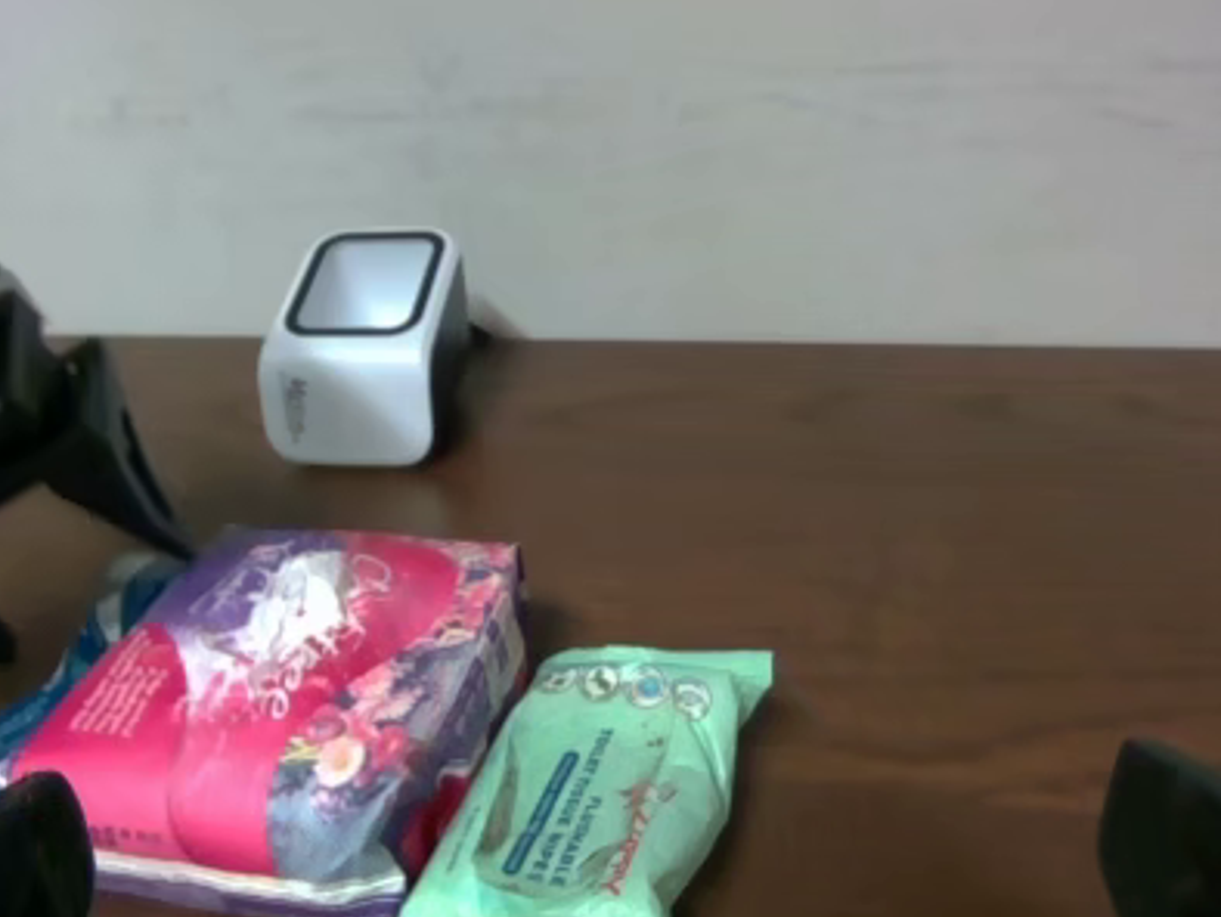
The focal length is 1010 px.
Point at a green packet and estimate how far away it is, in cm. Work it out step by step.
Location: (587, 825)
Edge pixels: (470, 791), (702, 857)
Apparent size = √((702 − 470)² + (857 − 791)²) = 241 px
Real size ≈ 6.6 cm
Depth = focal length × real size / apparent size = 1010 × 6.6 / 241 = 27.7 cm
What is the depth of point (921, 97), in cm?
51.3
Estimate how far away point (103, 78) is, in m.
0.59
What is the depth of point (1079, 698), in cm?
33.6
